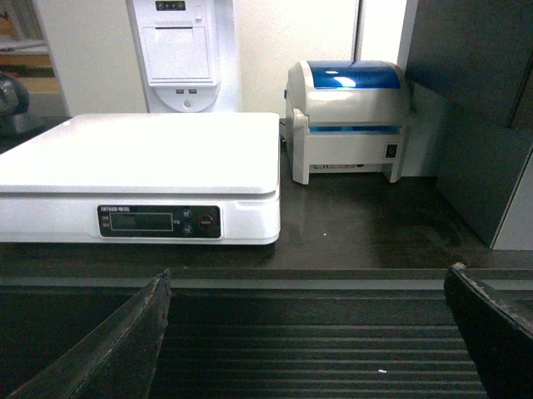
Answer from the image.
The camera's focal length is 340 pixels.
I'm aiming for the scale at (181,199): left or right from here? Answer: left
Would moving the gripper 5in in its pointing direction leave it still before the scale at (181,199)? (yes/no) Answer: Yes
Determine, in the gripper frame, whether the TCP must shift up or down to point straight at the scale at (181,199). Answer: Down
